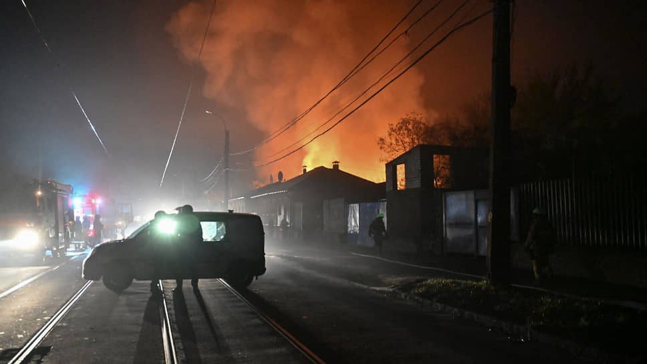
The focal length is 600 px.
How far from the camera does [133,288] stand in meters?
13.9

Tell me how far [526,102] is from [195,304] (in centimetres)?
3258

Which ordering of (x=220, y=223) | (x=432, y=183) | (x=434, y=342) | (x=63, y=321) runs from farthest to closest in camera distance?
1. (x=432, y=183)
2. (x=220, y=223)
3. (x=63, y=321)
4. (x=434, y=342)

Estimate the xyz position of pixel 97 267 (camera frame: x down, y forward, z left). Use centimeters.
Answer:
(182, 1274, 478)

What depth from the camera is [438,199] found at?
22.8 meters

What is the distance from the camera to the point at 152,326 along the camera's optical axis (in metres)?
8.96

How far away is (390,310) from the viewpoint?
10.7 meters

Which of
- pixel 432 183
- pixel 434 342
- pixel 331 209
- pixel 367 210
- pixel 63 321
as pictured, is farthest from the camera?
pixel 331 209

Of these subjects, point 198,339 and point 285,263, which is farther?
point 285,263

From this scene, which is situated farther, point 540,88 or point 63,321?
point 540,88

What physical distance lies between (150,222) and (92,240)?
66.1 feet

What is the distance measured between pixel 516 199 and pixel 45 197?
56.5ft

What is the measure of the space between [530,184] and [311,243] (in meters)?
21.3

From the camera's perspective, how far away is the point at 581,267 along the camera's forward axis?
14.3m

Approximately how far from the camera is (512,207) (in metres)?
17.9

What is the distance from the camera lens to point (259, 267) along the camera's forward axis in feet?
44.6

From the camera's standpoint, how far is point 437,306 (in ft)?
35.5

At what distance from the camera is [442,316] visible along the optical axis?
10078 mm

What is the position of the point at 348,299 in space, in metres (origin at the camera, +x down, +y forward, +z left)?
(2.35, 12.05, -0.50)

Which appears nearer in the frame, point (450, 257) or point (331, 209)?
point (450, 257)

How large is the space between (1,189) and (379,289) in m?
15.8

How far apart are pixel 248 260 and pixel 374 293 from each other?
289 cm

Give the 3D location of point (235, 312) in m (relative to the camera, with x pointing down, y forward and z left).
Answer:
(2.22, 10.20, 1.49)
